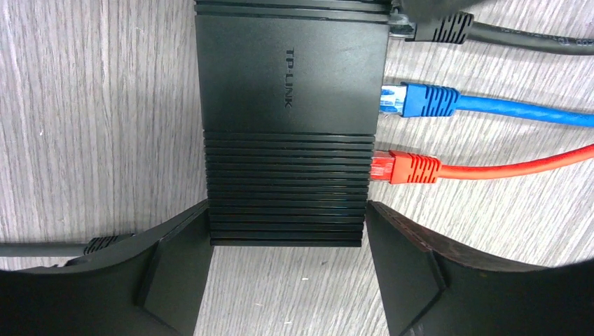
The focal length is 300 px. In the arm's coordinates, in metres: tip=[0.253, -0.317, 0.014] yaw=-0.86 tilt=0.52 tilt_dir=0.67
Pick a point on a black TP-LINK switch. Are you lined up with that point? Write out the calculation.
Black TP-LINK switch: pixel (291, 54)
Where the gripper would land: (290, 205)
Offset right in the picture ≈ 0.000 m
Offset up in the picture ≈ 0.070 m
Picture right, in the arm's axes = (cos(yaw), sin(yaw)) = (cos(-0.86), sin(-0.86)) = (0.652, -0.758)
Picture up, in the arm's axes = (-sin(yaw), cos(yaw)) = (0.758, 0.652)
Move = offset right × picture right + offset up × picture up = 0.000 × (0.652, -0.758) + 0.070 × (0.758, 0.652) = (0.053, 0.046) m
Target = tip + move = (0.253, -0.317) + (0.053, 0.046) = (0.306, -0.271) m
Length of the move = √(0.053² + 0.046²) = 0.070 m
Lined up (within 0.02 m)? 0.070 ≥ 0.02, so no
